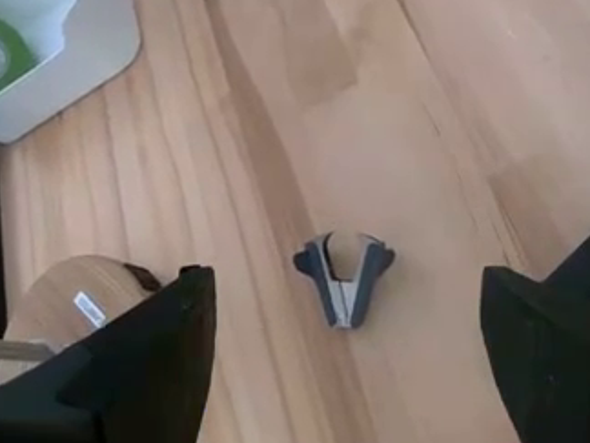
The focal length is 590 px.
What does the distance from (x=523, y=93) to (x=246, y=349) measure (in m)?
0.23

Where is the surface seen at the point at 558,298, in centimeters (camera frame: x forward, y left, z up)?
(9.3, -4.1, -1.2)

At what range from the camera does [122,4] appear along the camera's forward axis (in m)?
0.50

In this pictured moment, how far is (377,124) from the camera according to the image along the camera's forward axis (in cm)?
38.3

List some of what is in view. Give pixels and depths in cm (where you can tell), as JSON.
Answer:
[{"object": "grey remover", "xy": [345, 279], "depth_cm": 36.4}, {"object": "white bin", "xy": [68, 8]}]

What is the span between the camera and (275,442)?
0.36 meters

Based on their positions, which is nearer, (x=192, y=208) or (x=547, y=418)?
(x=547, y=418)

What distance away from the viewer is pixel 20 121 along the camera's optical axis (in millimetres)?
521

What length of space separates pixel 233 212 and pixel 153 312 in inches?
13.06

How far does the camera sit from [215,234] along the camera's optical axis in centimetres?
41.7

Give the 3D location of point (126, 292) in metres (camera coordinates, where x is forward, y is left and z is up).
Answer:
(0.398, 0.113, -0.047)

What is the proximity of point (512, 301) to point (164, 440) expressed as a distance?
2.19 inches

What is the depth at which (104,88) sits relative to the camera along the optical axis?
51.3 centimetres

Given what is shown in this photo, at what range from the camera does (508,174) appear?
337 millimetres

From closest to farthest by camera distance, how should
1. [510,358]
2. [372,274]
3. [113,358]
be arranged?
1. [113,358]
2. [510,358]
3. [372,274]

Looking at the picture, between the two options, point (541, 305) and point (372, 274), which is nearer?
point (541, 305)

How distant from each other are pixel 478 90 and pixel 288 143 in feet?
0.43

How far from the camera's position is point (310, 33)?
42.8cm
